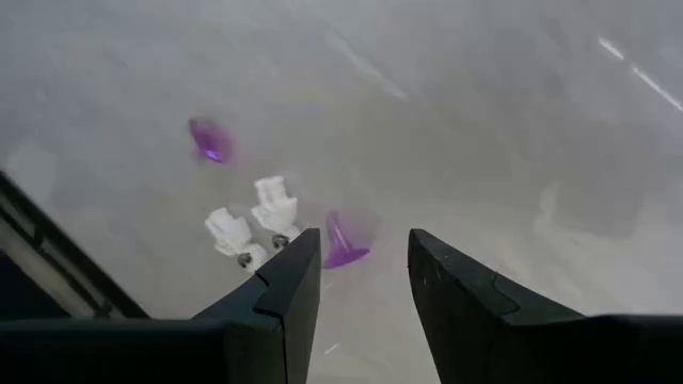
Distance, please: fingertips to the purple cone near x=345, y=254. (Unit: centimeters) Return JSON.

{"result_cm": 4.9}

